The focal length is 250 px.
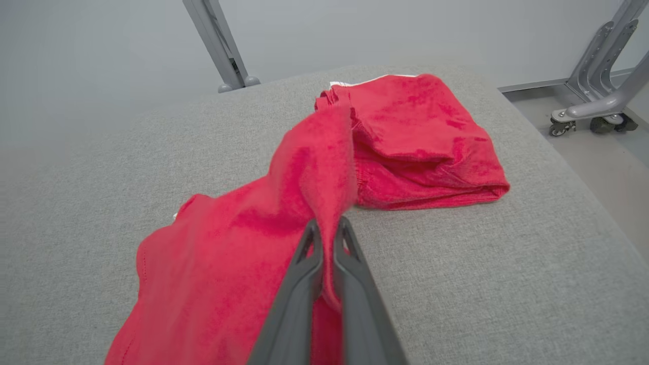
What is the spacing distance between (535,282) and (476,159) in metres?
0.10

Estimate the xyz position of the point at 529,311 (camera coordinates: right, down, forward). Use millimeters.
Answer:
(145, 77, 173)

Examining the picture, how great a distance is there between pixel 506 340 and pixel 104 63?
34.20 inches

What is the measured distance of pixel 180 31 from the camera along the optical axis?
54.1 centimetres

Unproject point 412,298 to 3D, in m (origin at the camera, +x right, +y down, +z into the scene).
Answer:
(0.065, 0.070, 0.184)

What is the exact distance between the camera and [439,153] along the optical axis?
19.0 centimetres

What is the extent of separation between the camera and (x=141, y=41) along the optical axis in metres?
0.55

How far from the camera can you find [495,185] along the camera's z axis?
0.21 metres

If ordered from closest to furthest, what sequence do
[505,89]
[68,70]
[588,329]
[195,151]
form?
[588,329] < [195,151] < [68,70] < [505,89]

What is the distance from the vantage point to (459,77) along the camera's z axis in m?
0.34

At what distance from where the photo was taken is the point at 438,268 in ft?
0.63

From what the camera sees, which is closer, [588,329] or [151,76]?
[588,329]

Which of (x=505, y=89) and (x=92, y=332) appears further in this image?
(x=505, y=89)

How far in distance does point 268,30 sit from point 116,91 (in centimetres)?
42.5

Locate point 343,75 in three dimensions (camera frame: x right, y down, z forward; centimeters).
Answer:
(2.7, -18.7, 36.6)

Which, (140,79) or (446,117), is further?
(140,79)

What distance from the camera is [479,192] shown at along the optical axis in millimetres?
216

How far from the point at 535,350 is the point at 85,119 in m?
1.01

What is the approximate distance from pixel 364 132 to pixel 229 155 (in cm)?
16.8

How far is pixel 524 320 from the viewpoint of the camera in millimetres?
170

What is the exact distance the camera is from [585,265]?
18.3cm

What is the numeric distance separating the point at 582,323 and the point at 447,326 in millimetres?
92

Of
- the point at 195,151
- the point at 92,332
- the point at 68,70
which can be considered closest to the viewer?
the point at 92,332
